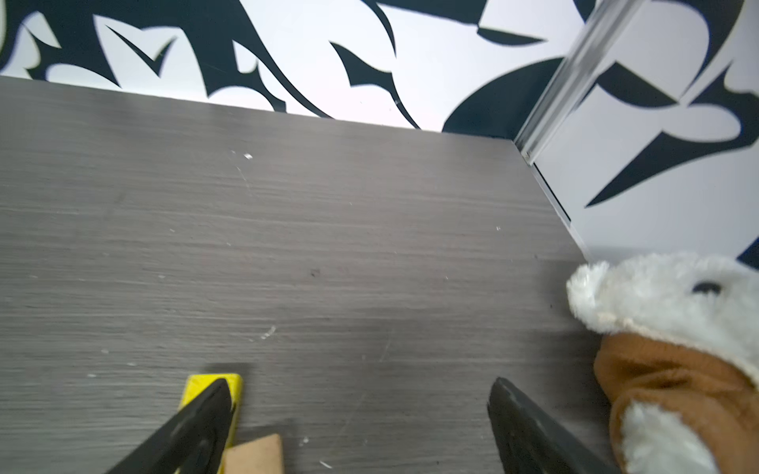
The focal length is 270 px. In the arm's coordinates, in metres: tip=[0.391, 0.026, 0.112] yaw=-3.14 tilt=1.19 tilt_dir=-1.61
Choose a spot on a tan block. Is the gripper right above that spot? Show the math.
Tan block: pixel (254, 453)
Spot straight below the gripper: (351, 435)
Gap right in the picture ≈ -0.054 m
Gap up in the picture ≈ -0.011 m
Picture right, in the arm's axes = (cos(yaw), sin(yaw)) = (cos(-3.14), sin(-3.14)) = (-1.000, -0.002)
Picture up, in the arm's axes = (-sin(yaw), cos(yaw)) = (0.002, -1.000)
Move = gap right × picture right + gap up × picture up = -0.054 × (-1.000, -0.002) + (-0.011) × (0.002, -1.000) = (0.054, 0.011) m
Goal = tip + move = (0.391, 0.026) + (0.054, 0.011) = (0.445, 0.037) m
Distance to move = √(0.054² + 0.011²) = 0.055 m
Lined up (within 0.02 m)? 0.055 ≥ 0.02, so no
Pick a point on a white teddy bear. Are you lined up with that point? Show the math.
White teddy bear: pixel (665, 311)
Spot straight below the gripper: (351, 435)
Gap right in the picture ≈ 0.214 m
Gap up in the picture ≈ 0.065 m
Picture right, in the arm's axes = (cos(yaw), sin(yaw)) = (cos(-3.14), sin(-3.14)) = (-1.000, -0.002)
Picture up, in the arm's axes = (-sin(yaw), cos(yaw)) = (0.002, -1.000)
Move = gap right × picture right + gap up × picture up = 0.214 × (-1.000, -0.002) + 0.065 × (0.002, -1.000) = (-0.214, -0.065) m
Goal = tip + move = (0.391, 0.026) + (-0.214, -0.065) = (0.177, -0.039) m
Distance to move = √((-0.214)² + (-0.065)²) = 0.224 m
Lined up (within 0.02 m)? 0.224 ≥ 0.02, so no
